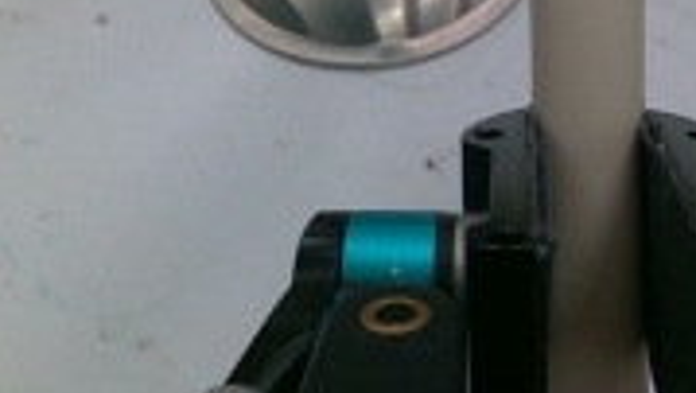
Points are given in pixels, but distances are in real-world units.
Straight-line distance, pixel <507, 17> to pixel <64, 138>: 18 cm.
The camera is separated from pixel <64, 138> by 35 cm.
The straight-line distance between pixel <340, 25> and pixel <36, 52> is 12 cm.
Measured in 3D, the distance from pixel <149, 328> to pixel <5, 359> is 5 cm.
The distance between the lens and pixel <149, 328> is 30 cm.
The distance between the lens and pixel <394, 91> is 33 cm.
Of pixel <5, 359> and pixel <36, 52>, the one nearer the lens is pixel <5, 359>.
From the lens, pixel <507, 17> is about 34 cm away.
